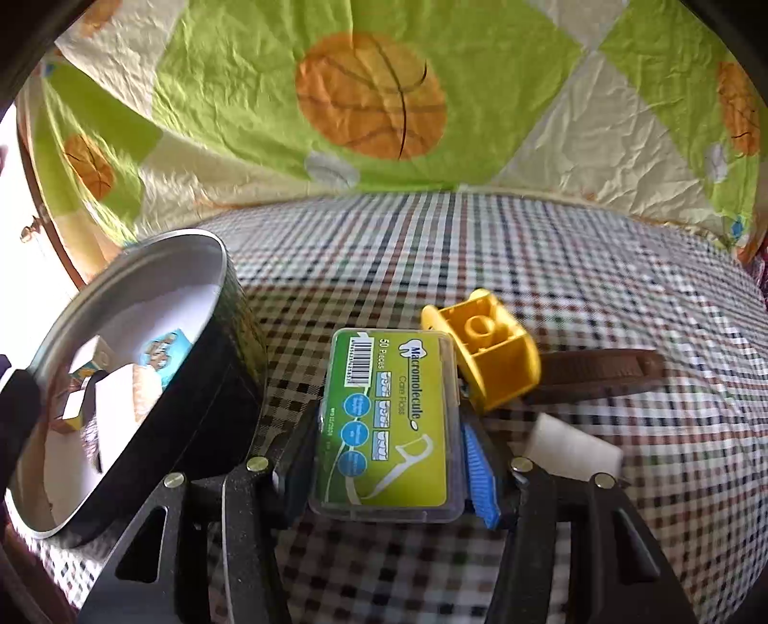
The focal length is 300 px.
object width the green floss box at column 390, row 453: 2.0 in
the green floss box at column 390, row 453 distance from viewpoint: 3.6 in
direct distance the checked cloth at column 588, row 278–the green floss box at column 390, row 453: 8.2 in
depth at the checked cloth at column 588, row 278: 7.7 in
